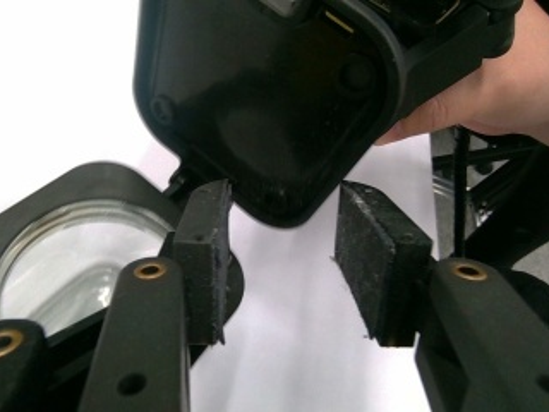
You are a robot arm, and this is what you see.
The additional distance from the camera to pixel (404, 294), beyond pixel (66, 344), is 2.2 centimeters.
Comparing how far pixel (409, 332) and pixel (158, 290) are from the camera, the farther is pixel (409, 332).
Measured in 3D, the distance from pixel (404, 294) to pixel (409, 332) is 1.0 centimeters.
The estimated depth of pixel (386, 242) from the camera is 8.1 centimeters.
